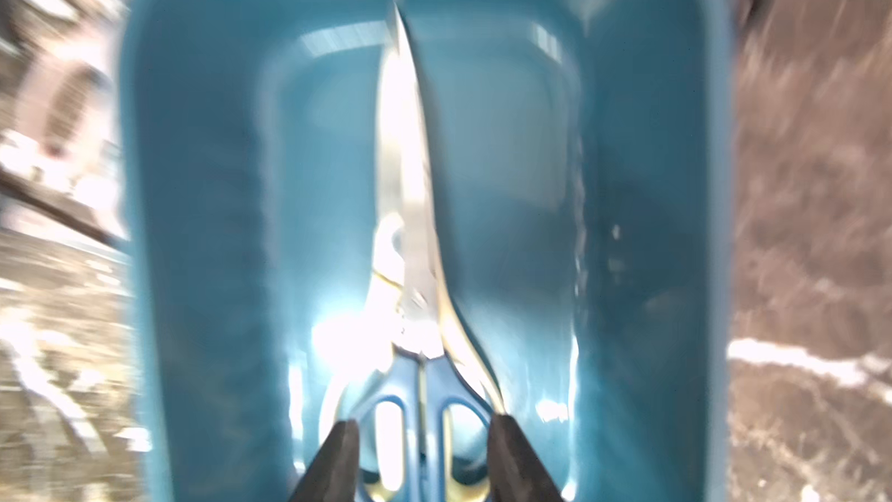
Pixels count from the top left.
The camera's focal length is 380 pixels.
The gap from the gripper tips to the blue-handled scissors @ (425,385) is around 0.08 metres.
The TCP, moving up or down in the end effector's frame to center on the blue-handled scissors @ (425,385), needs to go 0.05 metres down.
